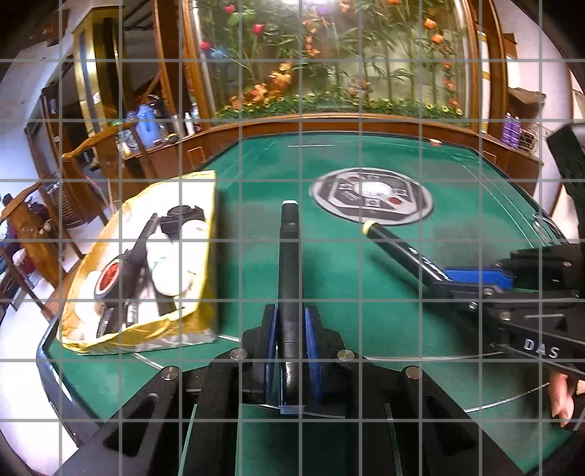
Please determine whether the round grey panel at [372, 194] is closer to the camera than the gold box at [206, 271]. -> No
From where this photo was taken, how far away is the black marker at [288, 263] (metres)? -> Approximately 0.145 m
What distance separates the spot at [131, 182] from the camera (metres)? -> Approximately 0.841 m
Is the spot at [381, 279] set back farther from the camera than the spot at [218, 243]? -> No
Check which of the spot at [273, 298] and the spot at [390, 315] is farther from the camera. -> The spot at [273, 298]
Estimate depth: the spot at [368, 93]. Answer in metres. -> Approximately 1.014 m
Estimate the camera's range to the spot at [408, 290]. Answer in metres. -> Approximately 0.185 m
